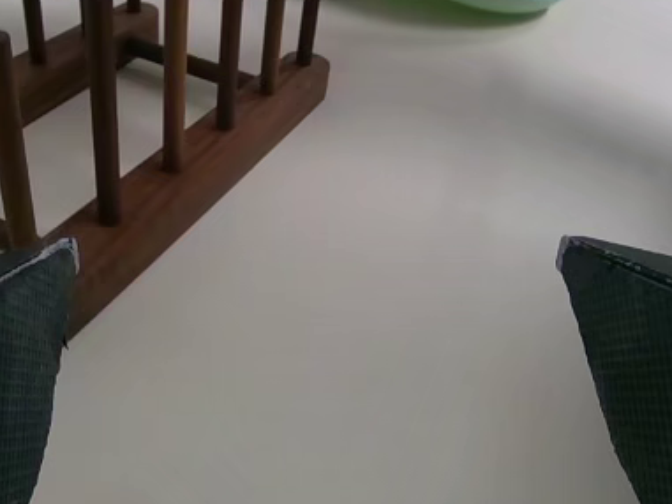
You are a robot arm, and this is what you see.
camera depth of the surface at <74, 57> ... 0.325 metres.
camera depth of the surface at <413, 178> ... 0.312 metres.
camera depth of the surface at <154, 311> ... 0.228 metres.
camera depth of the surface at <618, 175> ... 0.341 metres.
